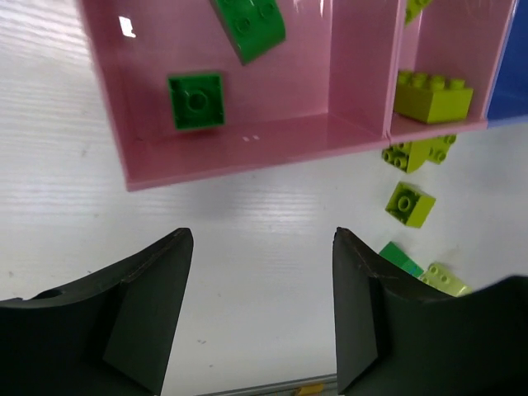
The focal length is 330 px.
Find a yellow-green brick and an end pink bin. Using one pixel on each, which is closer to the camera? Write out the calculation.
Yellow-green brick: pixel (430, 99), depth ≈ 20.2 cm
End pink bin: pixel (314, 98), depth ≈ 24.2 cm
Comparison: 20.2 < 24.2
Closer to the camera: yellow-green brick
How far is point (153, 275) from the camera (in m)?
0.098
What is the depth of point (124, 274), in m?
0.088
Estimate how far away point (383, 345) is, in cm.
7.1
